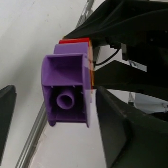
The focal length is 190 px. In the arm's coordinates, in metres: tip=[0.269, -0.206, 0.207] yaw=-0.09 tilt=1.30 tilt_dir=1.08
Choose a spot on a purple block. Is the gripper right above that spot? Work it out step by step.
Purple block: at (64, 72)
Going straight down, the gripper lands at: (54, 90)
Error right in the image ≈ -0.002 m
Error up in the image ≈ 0.012 m
Image right, in the arm's axes = (cos(yaw), sin(yaw)) = (cos(-0.09), sin(-0.09)) = (0.996, -0.090)
Image up, in the arm's axes = (-sin(yaw), cos(yaw)) = (0.090, 0.996)
Move = error right · image right + error up · image up = -0.002 · (0.996, -0.090) + 0.012 · (0.090, 0.996) = (-0.001, 0.012) m
Goal = tip + move = (0.269, -0.206) + (-0.001, 0.012) = (0.268, -0.194) m
Distance to move = √((-0.001)² + 0.012²) = 0.012 m
Lined up (within 0.02 m)? 0.012 < 0.02, so yes
